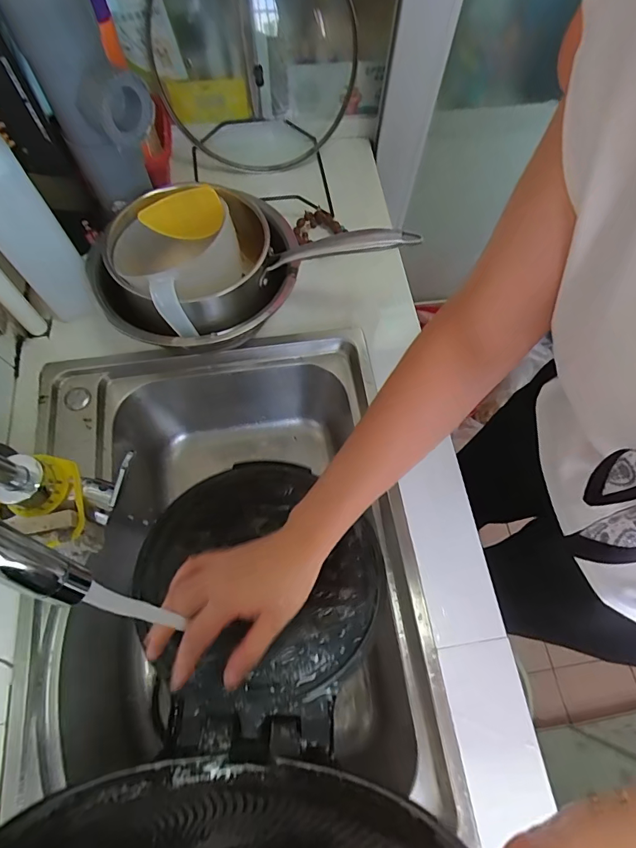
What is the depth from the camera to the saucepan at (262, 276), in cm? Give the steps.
Opposite edges: (88, 276), (420, 238)
Real span across the line of sight ≈ 40.1 cm
Span in the image = √((420 − 88)² + (276 − 238)²) = 334 px
Focal length ≈ 430 px
Distance = focal length × real span / span in the image = 430 × 40.1 / 334 = 51.6 cm
